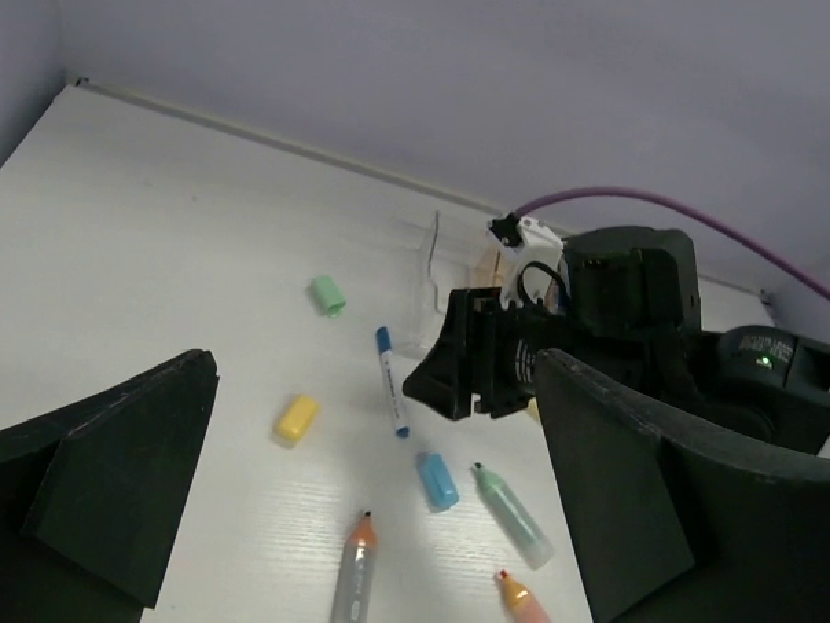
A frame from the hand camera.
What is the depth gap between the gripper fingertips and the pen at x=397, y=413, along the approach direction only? 16.0 cm.
